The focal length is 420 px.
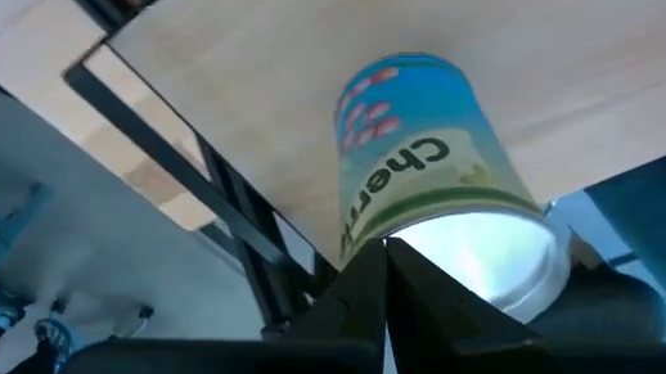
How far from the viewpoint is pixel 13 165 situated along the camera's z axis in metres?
1.35

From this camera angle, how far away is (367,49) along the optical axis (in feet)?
0.58

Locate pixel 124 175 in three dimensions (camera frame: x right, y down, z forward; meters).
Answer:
(-0.206, -0.011, 0.411)

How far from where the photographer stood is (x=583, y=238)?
1.23 metres

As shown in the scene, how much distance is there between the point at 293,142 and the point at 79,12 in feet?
0.70

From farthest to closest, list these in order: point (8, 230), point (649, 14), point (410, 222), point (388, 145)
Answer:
point (8, 230), point (649, 14), point (388, 145), point (410, 222)

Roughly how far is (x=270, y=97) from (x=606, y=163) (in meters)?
0.18

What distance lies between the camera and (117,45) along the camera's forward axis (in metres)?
0.17

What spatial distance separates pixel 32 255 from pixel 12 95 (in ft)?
5.30

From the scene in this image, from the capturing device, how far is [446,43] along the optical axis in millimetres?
174

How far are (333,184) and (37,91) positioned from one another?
0.936 ft

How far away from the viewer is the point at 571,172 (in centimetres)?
22.2

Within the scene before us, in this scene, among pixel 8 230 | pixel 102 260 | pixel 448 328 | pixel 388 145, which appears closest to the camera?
pixel 448 328

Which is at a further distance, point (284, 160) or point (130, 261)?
point (130, 261)

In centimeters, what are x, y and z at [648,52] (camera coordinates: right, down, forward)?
(13.8, -5.9, 17.7)

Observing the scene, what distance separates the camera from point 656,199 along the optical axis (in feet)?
2.18

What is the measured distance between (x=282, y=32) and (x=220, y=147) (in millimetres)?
69

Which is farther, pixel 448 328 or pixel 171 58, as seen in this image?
pixel 171 58

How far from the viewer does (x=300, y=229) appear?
25.0 cm

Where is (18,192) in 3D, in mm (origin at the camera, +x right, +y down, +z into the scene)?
(-1076, 17, 1430)

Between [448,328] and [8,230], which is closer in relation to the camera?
[448,328]

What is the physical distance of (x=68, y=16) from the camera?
29.9 centimetres

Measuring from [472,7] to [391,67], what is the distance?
0.04 m
